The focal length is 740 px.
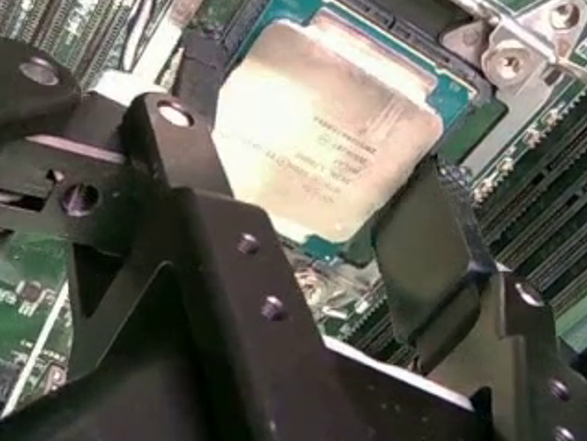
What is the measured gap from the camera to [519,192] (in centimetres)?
16.5

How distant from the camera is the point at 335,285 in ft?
0.586

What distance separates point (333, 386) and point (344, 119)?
82 millimetres

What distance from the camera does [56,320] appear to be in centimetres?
19.1

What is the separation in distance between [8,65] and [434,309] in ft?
0.257

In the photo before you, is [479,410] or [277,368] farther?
[479,410]

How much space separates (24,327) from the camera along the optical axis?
0.193m

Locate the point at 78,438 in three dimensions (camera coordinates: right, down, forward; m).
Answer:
(-0.018, 0.018, 0.062)

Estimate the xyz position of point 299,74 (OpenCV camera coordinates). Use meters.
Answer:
(0.001, -0.028, 0.141)

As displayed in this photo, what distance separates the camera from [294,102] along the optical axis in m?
0.144

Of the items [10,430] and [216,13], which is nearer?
[10,430]

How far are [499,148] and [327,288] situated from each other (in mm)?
52

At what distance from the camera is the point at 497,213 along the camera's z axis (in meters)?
0.169

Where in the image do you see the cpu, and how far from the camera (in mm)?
(325, 133), 149 mm

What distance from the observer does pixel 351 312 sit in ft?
0.613

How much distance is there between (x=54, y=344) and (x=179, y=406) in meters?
0.139

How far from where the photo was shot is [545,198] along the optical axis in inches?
6.57

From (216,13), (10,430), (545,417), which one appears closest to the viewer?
(10,430)
